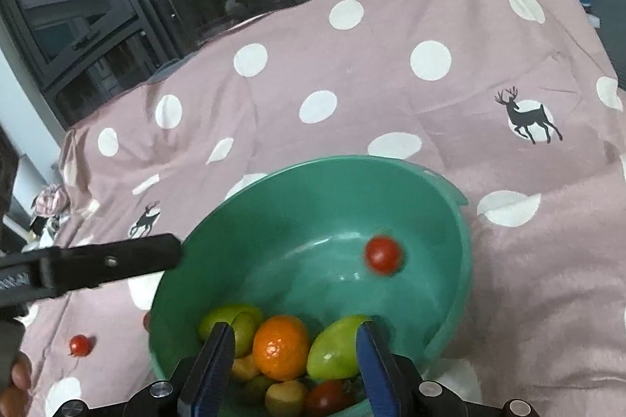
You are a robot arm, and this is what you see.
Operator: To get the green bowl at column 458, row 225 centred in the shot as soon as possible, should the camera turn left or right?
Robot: right
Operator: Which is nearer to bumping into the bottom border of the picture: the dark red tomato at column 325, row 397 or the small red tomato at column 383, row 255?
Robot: the dark red tomato
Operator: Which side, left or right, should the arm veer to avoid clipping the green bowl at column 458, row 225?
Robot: left
